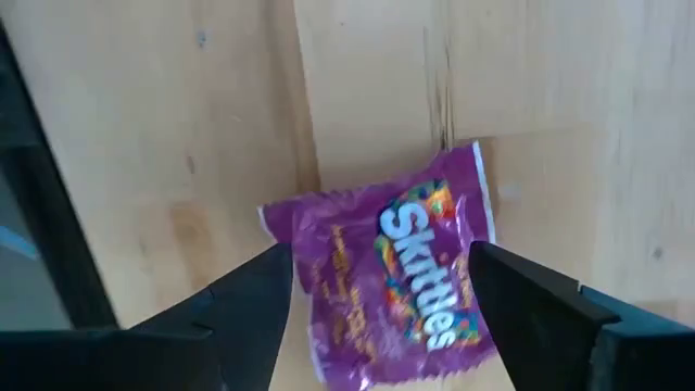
Seen from the wrist camera, the purple packet is offset from the fingertips by 0.2 cm to the left.
Viewed through the wrist-mounted camera, the purple packet is displaced vertically from the gripper's boresight by 0.5 cm up.
